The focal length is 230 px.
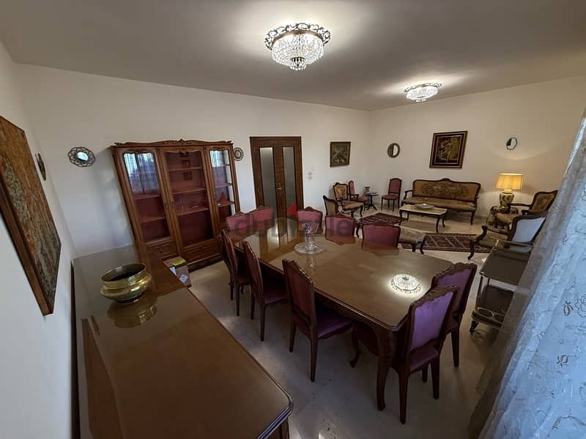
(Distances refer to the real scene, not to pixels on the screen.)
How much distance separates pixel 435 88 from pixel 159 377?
486cm

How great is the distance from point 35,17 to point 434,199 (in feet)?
22.1

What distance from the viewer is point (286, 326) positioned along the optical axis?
2.29 meters

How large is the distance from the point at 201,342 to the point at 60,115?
3105mm

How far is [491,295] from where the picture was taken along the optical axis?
83.8 inches

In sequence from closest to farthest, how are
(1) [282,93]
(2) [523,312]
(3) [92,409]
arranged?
(3) [92,409] → (2) [523,312] → (1) [282,93]

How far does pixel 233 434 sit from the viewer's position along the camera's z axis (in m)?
0.73

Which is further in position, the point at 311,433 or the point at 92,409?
the point at 311,433

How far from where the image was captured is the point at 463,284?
1.53 m

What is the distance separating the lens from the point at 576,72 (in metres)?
3.57

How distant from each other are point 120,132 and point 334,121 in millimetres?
4528

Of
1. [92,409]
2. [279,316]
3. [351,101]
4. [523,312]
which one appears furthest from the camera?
[351,101]

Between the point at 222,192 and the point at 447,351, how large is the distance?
11.6 feet

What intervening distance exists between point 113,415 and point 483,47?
4099 millimetres

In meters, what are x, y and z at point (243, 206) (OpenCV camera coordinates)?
(-0.94, -0.24, 4.30)

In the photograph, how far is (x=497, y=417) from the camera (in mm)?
992

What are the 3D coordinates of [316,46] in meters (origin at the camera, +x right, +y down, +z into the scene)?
(0.20, -1.48, 1.92)

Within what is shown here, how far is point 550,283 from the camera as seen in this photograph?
83 centimetres

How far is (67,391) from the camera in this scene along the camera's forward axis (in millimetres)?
912

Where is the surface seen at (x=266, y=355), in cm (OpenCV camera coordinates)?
(-23, 119, 198)

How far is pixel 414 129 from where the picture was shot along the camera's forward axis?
585 cm

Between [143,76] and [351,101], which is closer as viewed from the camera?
[143,76]
